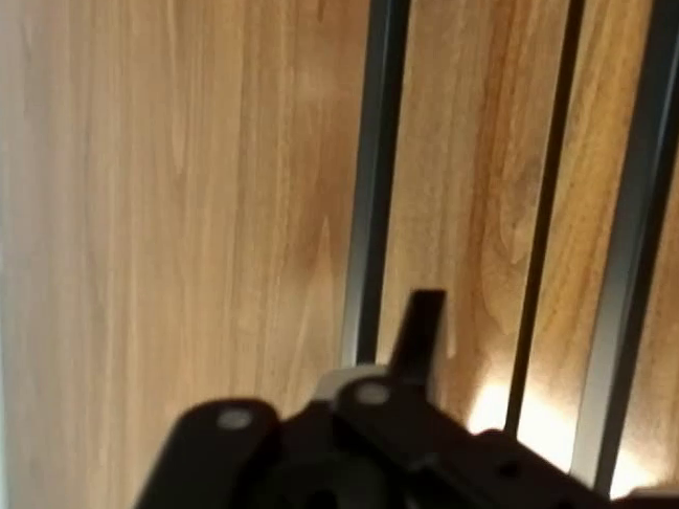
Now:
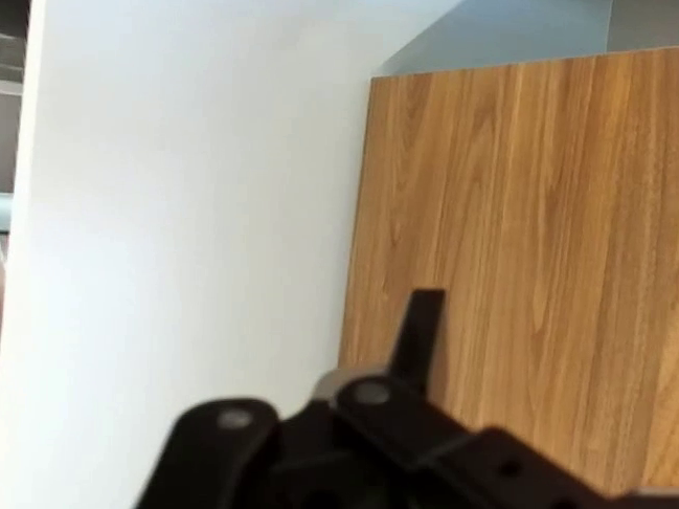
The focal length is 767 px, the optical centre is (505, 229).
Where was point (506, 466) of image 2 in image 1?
on the gripper
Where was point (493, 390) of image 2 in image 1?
[142, 248]
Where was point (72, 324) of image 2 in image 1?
out of view
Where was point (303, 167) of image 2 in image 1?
out of view
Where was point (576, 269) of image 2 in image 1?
[213, 92]
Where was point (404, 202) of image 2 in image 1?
out of view
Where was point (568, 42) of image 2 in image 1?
out of view
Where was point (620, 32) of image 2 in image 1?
out of view
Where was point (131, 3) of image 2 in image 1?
out of view
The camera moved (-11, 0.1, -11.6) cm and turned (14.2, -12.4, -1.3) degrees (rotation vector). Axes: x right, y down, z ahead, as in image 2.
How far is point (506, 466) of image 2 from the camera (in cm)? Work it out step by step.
In image 1: it moves with the camera, so can't triangulate
Depth ≈ 9.1 cm
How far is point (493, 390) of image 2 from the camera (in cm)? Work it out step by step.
In image 1: (142, 248)
Lens distortion: small
Corrected for the turn = (142, 248) rotated by (-14.2, 12.4, 1.3) degrees = (318, 429)
Parallax in x = 318 − 493 = -175 px
Pixels from centre = 318 − 505 = -187 px
Depth = (focal length × move right − pixels from centre × move ahead) ÷ parallax = (767 × (-11) − (-187) × (-11.6)) ÷ (-175) = (-8437 − 2169.2) ÷ (-175) = -10606.2 ÷ (-175) = 60.6 cm
